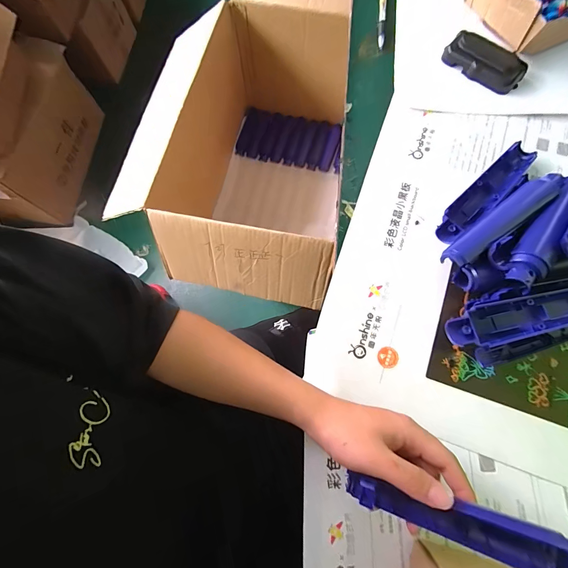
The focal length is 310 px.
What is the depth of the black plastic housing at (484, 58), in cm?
42.7
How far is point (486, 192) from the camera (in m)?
0.367
